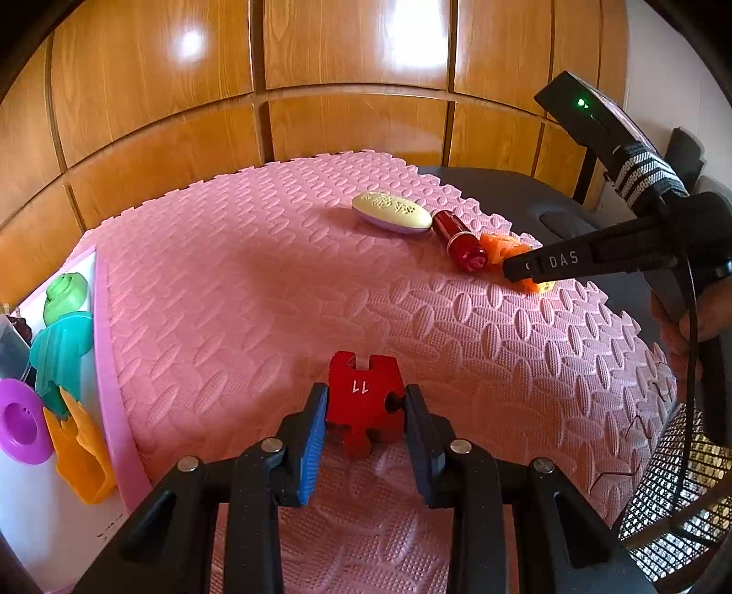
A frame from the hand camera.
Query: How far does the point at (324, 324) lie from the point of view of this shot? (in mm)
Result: Its depth is about 164 millimeters.
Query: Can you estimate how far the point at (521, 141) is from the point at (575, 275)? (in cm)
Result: Somewhere around 75.5 centimeters.
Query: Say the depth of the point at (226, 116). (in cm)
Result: That's 32.4 centimeters.
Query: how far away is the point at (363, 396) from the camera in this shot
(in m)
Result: The point at (363, 396) sits about 0.109 meters away.
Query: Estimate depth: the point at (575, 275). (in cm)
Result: Close to 10.5 centimeters.
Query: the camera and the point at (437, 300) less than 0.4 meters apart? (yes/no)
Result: yes
